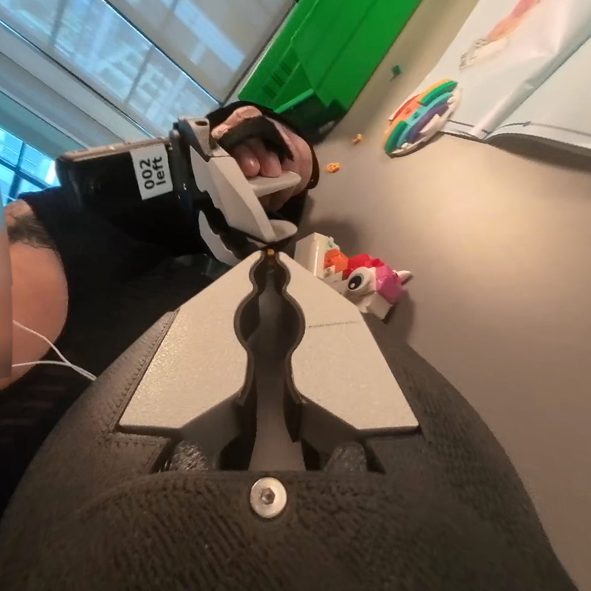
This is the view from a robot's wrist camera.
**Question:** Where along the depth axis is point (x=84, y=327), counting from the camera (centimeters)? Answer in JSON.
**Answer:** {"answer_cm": 27.6}

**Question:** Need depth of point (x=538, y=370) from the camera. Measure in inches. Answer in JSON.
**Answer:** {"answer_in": 4.9}

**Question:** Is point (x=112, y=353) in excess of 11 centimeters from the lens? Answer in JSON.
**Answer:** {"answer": true}

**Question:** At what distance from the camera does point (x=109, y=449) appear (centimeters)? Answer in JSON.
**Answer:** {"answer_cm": 5.9}

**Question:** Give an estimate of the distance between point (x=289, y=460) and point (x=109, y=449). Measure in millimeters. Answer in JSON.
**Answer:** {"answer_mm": 148}

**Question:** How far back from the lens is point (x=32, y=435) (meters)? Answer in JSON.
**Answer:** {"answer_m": 0.219}

